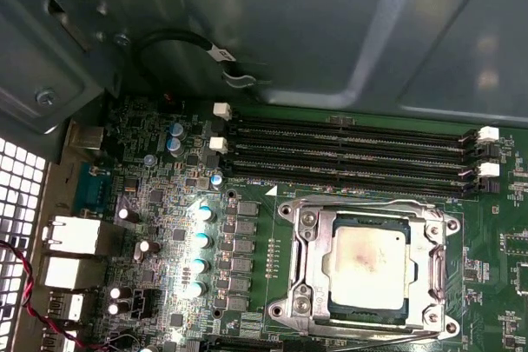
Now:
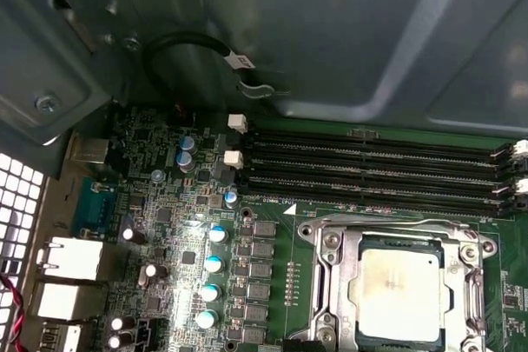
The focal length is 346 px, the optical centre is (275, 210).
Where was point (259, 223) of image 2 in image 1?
[242, 203]
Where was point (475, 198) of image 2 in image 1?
[443, 180]
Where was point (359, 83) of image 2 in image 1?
[333, 73]
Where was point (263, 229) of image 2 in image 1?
[246, 208]
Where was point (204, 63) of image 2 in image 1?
[189, 55]
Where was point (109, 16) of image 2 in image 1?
[100, 17]
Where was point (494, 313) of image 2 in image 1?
[455, 284]
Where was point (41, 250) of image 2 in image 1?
[45, 228]
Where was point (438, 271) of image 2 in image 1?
[404, 247]
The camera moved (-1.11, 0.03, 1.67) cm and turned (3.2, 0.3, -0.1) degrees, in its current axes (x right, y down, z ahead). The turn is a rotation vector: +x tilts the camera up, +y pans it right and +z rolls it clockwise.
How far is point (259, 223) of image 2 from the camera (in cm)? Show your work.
Same point in image 1: (242, 203)
Lens distortion: small
Corrected for the turn = (242, 203) rotated by (-3.2, -0.3, 0.1) degrees = (240, 222)
Disparity in x = 240 − 259 = -19 px
Pixels from centre = 240 − 275 = -35 px
Depth = (focal length × move right − pixels from centre × move ahead) ÷ disparity = (346 × (-1.11) − (-35) × 1.67) ÷ (-19) = (-384.06 − (-58.45)) ÷ (-19) = -325.61 ÷ (-19) = 17.1 cm
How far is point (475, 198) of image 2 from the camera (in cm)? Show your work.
Same point in image 1: (443, 180)
Lens distortion: small
Corrected for the turn = (443, 180) rotated by (-3.2, -0.3, 0.1) degrees = (440, 200)
Disparity in x = 440 − 475 = -35 px
Pixels from centre = 440 − 275 = 165 px
Depth = (focal length × move right − pixels from centre × move ahead) ÷ disparity = (346 × (-1.11) − 165 × 1.67) ÷ (-35) = (-384.06 − 275.55) ÷ (-35) = -659.61 ÷ (-35) = 18.8 cm
